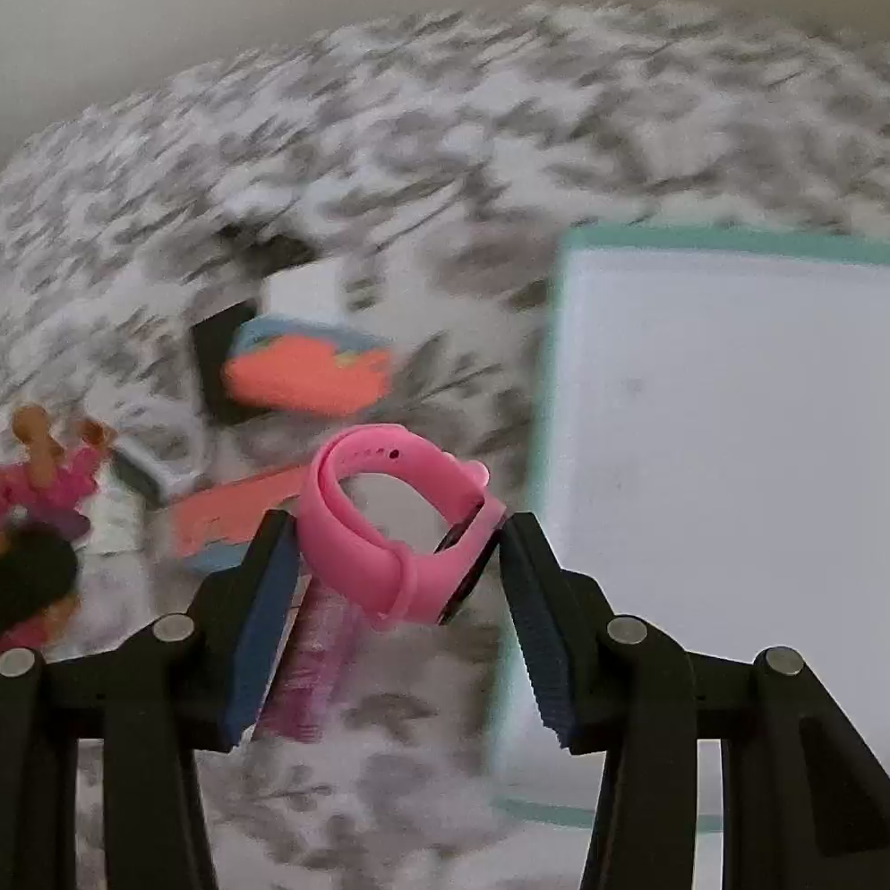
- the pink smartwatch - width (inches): 1.6
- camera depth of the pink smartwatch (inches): 4.0
